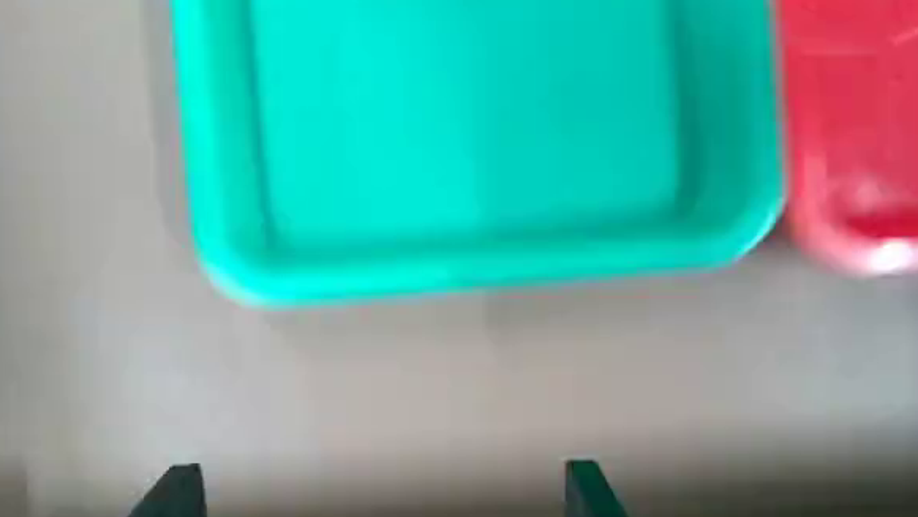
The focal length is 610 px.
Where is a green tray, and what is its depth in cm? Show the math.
Pixel: (476, 78)
Endpoints: (181, 89), (768, 45)
Span in pixels = √((768 - 181)² + (89 - 45)²) = 589 px
Actual span ≈ 26.3 cm
Distance = focal length × actual span / span in pixels = 610 × 26.3 / 589 = 27.2 cm
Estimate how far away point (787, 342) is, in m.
0.30
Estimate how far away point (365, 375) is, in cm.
30.8
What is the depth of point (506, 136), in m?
0.30
